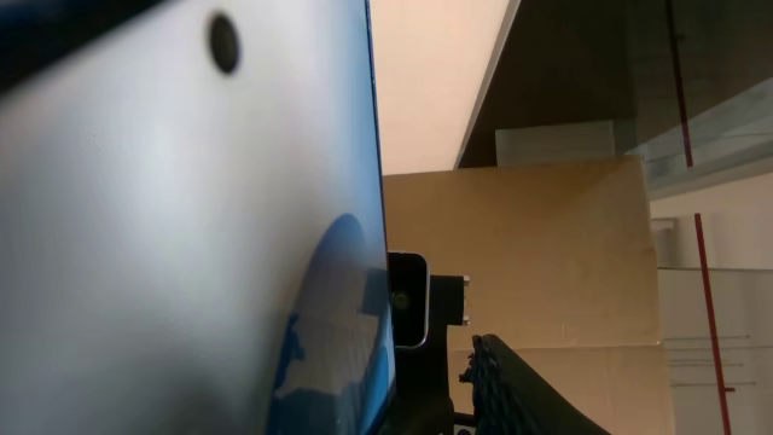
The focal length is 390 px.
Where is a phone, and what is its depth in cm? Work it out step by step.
Pixel: (408, 266)
Edge pixels: (408, 253), (413, 347)
Size in the image = √((413 − 408)² + (347 − 253)²) = 94 px
Actual size ≈ 4.2 cm
Distance from the camera = focal length × actual size / size in the image = 390 × 4.2 / 94 = 17.4 cm
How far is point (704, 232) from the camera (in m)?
2.581
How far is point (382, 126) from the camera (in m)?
0.609
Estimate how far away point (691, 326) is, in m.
2.686
